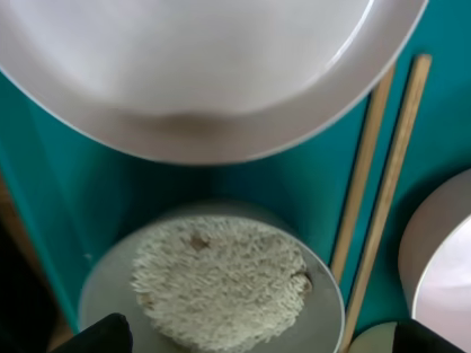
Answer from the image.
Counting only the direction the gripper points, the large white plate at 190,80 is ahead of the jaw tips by 9.9cm.
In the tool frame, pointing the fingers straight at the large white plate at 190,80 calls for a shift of 3.2cm left and 5.0cm up.
